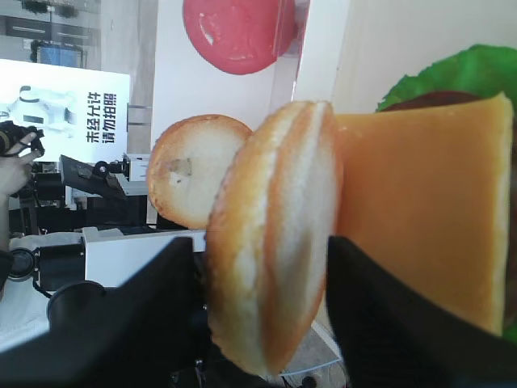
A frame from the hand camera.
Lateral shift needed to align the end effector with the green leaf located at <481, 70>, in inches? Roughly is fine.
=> right 3
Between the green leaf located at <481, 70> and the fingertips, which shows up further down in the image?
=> the fingertips
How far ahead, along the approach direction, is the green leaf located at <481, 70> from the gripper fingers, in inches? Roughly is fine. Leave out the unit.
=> 2
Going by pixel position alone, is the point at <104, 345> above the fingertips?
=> no
